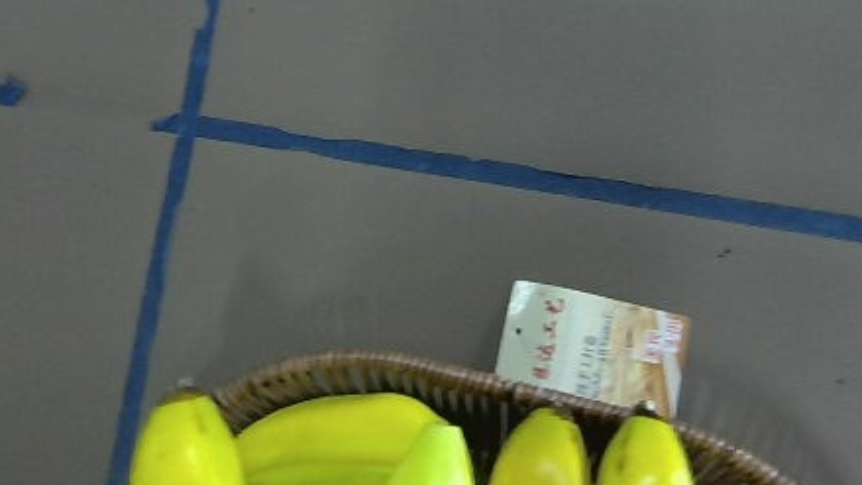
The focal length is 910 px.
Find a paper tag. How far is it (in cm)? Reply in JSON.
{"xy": [578, 342], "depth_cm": 34.9}
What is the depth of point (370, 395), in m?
0.31
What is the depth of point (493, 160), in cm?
38.7
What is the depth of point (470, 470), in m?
0.26
